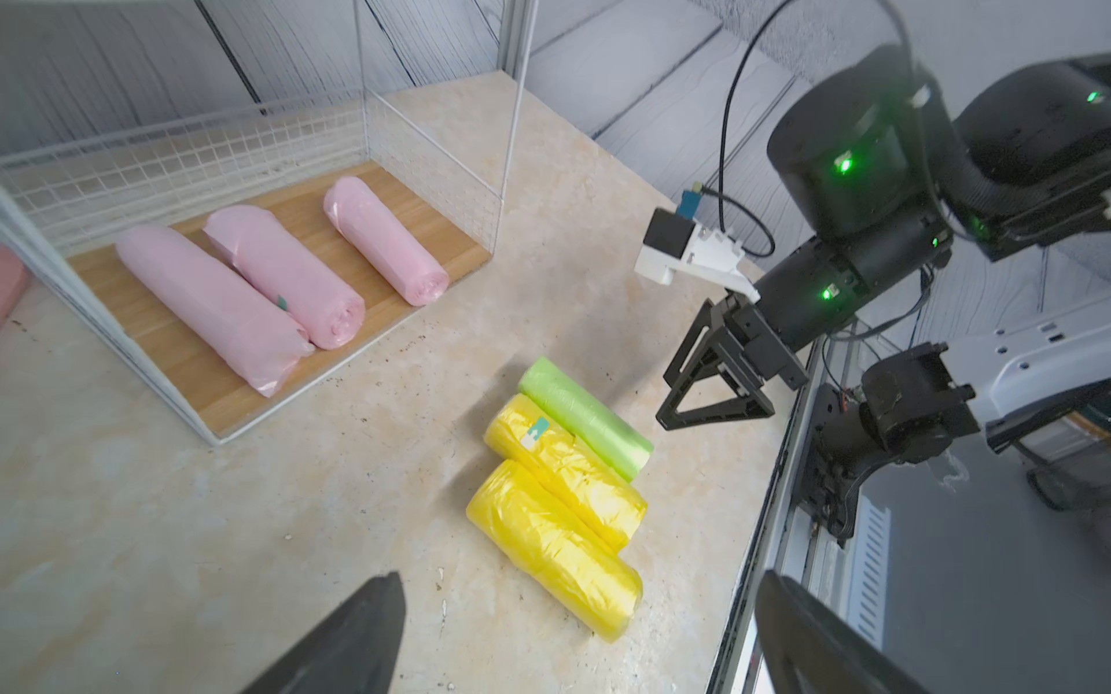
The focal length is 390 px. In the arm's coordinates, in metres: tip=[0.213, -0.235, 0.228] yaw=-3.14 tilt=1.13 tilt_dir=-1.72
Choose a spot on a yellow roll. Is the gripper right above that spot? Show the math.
Yellow roll: pixel (526, 437)
Where the gripper would land: (468, 645)
Gap right in the image ≈ 0.020 m
Gap up in the image ≈ 0.122 m
Image right, in the arm's axes = (cos(yaw), sin(yaw)) = (cos(-3.14), sin(-3.14)) = (-1.000, -0.002)
Image up, in the arm's axes = (-sin(yaw), cos(yaw)) = (0.002, -1.000)
Move = gap right × image right + gap up × image up = 0.020 × (-1.000, -0.002) + 0.122 × (0.002, -1.000) = (-0.020, -0.122) m
Goal = tip + move = (0.213, -0.235) + (-0.020, -0.122) = (0.193, -0.357) m
Length of the move = √((-0.020)² + (-0.122)²) = 0.124 m
Lined up (within 0.02 m)? 0.124 ≥ 0.02, so no
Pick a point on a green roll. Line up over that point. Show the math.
Green roll: pixel (553, 391)
Where the gripper would land: (468, 645)
Gap right in the image ≈ 0.040 m
Gap up in the image ≈ 0.166 m
Image right, in the arm's axes = (cos(yaw), sin(yaw)) = (cos(-3.14), sin(-3.14)) = (-1.000, -0.002)
Image up, in the arm's axes = (-sin(yaw), cos(yaw)) = (0.002, -1.000)
Move = gap right × image right + gap up × image up = 0.040 × (-1.000, -0.002) + 0.166 × (0.002, -1.000) = (-0.040, -0.166) m
Goal = tip + move = (0.213, -0.235) + (-0.040, -0.166) = (0.173, -0.401) m
Length of the move = √((-0.040)² + (-0.166)²) = 0.171 m
Lined up before the move (within 0.02 m)? 0.171 ≥ 0.02, so no
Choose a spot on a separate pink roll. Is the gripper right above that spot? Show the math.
Separate pink roll: pixel (364, 220)
Where the gripper would land: (468, 645)
Gap right in the image ≈ -0.146 m
Gap up in the image ≈ 0.297 m
Image right, in the arm's axes = (cos(yaw), sin(yaw)) = (cos(-3.14), sin(-3.14)) = (-1.000, -0.002)
Image up, in the arm's axes = (-sin(yaw), cos(yaw)) = (0.002, -1.000)
Move = gap right × image right + gap up × image up = -0.146 × (-1.000, -0.002) + 0.297 × (0.002, -1.000) = (0.147, -0.297) m
Goal = tip + move = (0.213, -0.235) + (0.147, -0.297) = (0.360, -0.532) m
Length of the move = √(0.147² + (-0.297)²) = 0.331 m
Lined up (within 0.02 m)? 0.331 ≥ 0.02, so no
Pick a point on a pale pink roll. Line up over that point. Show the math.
Pale pink roll: pixel (275, 264)
Where the gripper would land: (468, 645)
Gap right in the image ≈ -0.188 m
Gap up in the image ≈ 0.223 m
Image right, in the arm's axes = (cos(yaw), sin(yaw)) = (cos(-3.14), sin(-3.14)) = (-1.000, -0.002)
Image up, in the arm's axes = (-sin(yaw), cos(yaw)) = (0.002, -1.000)
Move = gap right × image right + gap up × image up = -0.188 × (-1.000, -0.002) + 0.223 × (0.002, -1.000) = (0.188, -0.223) m
Goal = tip + move = (0.213, -0.235) + (0.188, -0.223) = (0.401, -0.458) m
Length of the move = √(0.188² + (-0.223)²) = 0.292 m
Lined up before the move (within 0.02 m)? 0.292 ≥ 0.02, so no
